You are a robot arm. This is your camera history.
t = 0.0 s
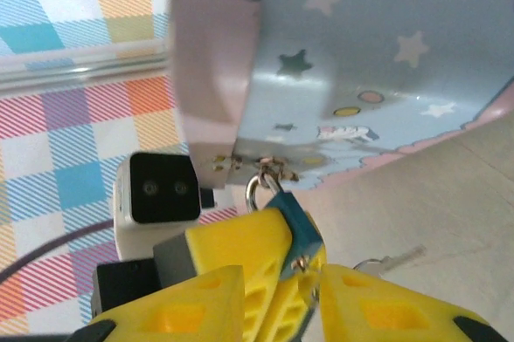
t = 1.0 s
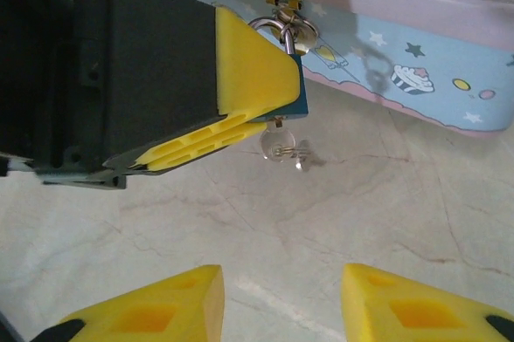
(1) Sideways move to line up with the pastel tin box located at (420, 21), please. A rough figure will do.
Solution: Right: 4 centimetres
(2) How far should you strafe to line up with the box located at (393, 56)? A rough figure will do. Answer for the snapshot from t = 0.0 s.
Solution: Right: 2 centimetres
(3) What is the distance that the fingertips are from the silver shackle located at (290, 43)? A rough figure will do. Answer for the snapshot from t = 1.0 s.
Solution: 9 centimetres
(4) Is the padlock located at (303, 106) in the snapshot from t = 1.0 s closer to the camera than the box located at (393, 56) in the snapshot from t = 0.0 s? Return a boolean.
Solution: False
